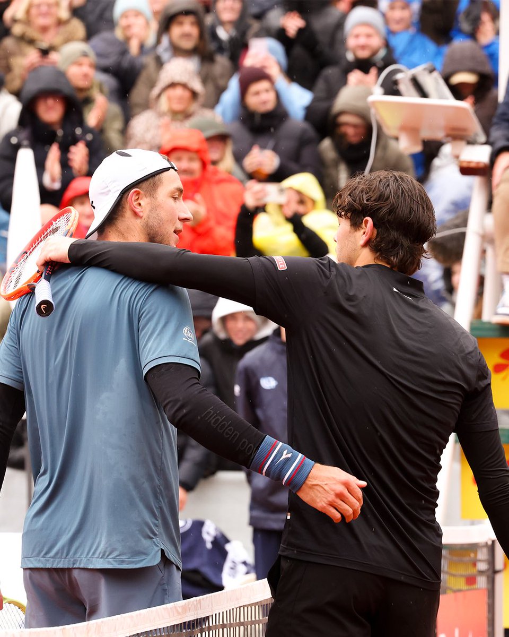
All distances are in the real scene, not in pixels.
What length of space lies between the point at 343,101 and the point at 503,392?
21.1 ft

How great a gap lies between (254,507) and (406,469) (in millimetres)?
6083

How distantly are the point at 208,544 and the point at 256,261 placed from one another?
6.87 m

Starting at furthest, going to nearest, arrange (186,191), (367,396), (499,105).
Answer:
(186,191), (499,105), (367,396)

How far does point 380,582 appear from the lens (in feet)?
14.0

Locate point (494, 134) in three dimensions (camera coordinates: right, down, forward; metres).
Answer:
(1.18, -0.90, 8.72)

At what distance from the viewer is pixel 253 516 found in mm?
10320

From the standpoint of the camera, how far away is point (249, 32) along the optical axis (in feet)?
52.7

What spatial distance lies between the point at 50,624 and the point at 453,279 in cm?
897

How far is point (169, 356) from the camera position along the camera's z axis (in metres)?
4.31

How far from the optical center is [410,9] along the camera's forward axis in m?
15.4

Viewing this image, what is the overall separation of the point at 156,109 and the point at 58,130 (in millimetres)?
907

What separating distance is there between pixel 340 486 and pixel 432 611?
575mm

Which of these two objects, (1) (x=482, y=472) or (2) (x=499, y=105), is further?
(2) (x=499, y=105)

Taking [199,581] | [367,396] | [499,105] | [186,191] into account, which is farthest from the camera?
[186,191]

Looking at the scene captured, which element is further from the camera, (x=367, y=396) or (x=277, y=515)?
(x=277, y=515)

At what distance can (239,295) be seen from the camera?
4.38 meters

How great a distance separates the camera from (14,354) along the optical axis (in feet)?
16.0

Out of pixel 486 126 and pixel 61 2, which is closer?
pixel 486 126

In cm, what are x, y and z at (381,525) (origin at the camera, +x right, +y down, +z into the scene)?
(31, 50, 430)

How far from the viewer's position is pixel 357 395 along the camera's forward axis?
4293mm

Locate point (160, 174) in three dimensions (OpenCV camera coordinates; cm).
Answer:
(-26, -40, 488)

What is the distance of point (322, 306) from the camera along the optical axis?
4332 mm
